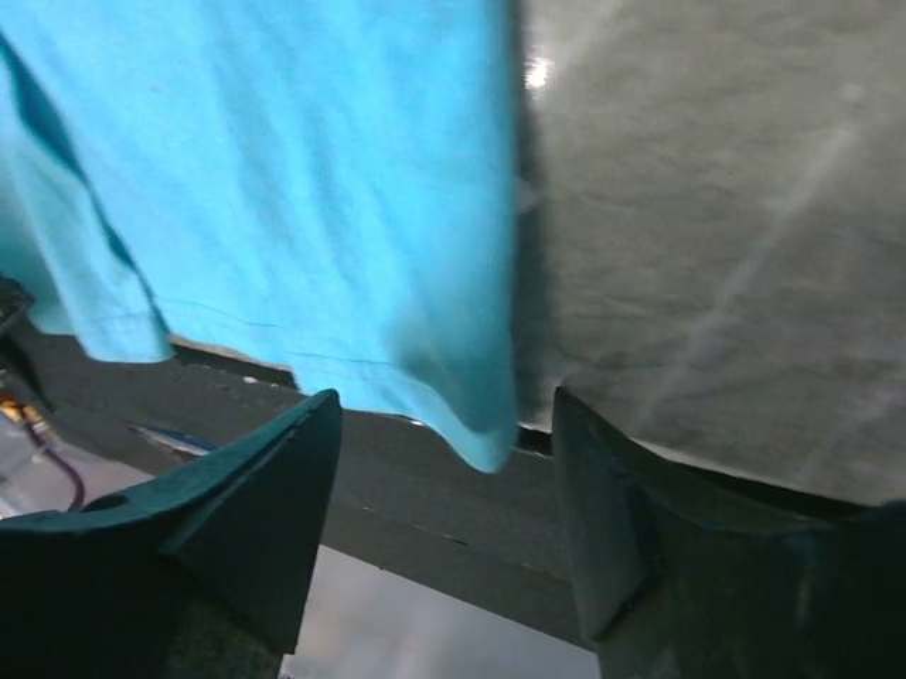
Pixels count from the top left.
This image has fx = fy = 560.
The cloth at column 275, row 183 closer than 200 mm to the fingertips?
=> Yes.
